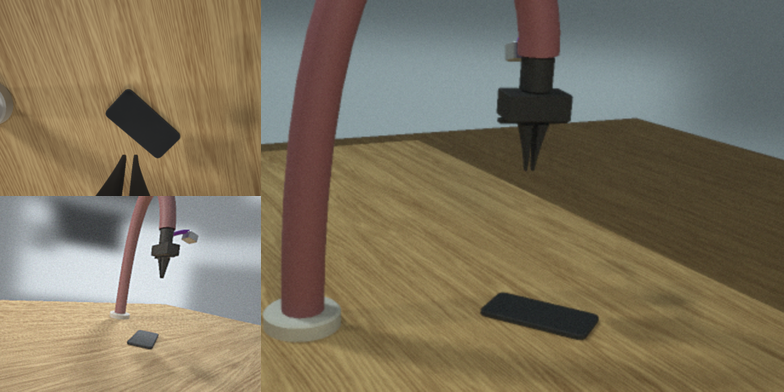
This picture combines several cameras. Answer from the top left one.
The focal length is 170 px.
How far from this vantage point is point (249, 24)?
0.910 feet

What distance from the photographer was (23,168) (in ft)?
1.195

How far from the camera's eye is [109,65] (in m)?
0.309

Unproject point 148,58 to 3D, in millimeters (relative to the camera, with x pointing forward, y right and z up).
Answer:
(302, 34, 71)

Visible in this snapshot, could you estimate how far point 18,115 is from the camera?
0.341m

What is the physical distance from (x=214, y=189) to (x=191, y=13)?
0.358 meters

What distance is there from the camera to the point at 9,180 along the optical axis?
37.2cm

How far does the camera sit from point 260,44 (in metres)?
0.282

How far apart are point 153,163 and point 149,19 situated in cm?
27.6

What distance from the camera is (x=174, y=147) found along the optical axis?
1.094 feet

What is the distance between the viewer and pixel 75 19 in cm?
29.8

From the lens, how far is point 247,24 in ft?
0.910

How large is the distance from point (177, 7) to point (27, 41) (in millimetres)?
268

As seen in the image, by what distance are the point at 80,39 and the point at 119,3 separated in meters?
0.091

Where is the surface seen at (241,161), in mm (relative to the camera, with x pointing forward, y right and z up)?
(330, 232, -132)

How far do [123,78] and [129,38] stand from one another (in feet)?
0.233

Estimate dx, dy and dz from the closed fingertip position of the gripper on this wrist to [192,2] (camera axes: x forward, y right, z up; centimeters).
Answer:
(13.9, 10.7, 21.2)

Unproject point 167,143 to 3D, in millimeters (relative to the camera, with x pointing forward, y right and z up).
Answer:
(323, 74, -88)

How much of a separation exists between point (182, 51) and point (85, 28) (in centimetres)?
17.6
